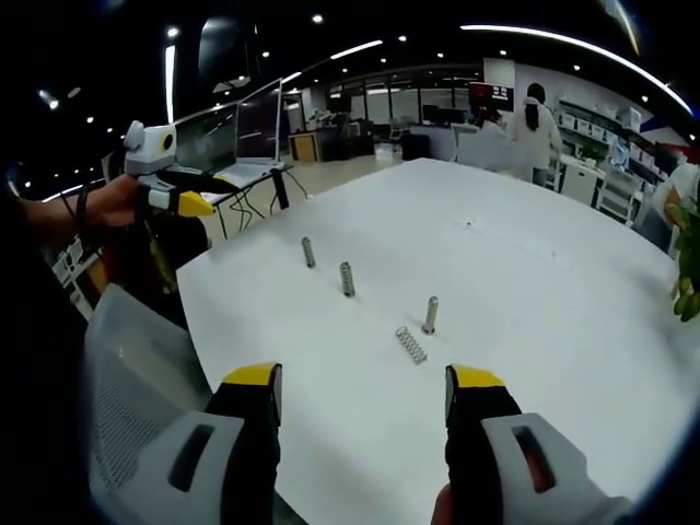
A string stretched from the point at [258, 325] to the point at [300, 105] would measure 254.6 inches.
The camera's distance to the point at [535, 362] comes out to 8.5 inches.
From the viewpoint of this photo, the point at [316, 139] is 174.4 inches away.
Compared with the point at [258, 325], the point at [463, 229] is farther from the lens by 6.5 inches.
The 3D distance between the point at [375, 209] and the point at [522, 292] comes to 16.4 inches.
